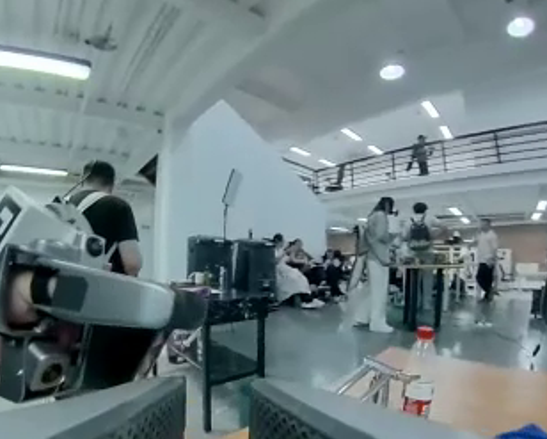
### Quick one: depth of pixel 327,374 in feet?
6.3 ft

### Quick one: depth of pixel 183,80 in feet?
8.1 ft

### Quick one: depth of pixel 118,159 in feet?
13.0 ft

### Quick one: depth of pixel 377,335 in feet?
9.3 ft

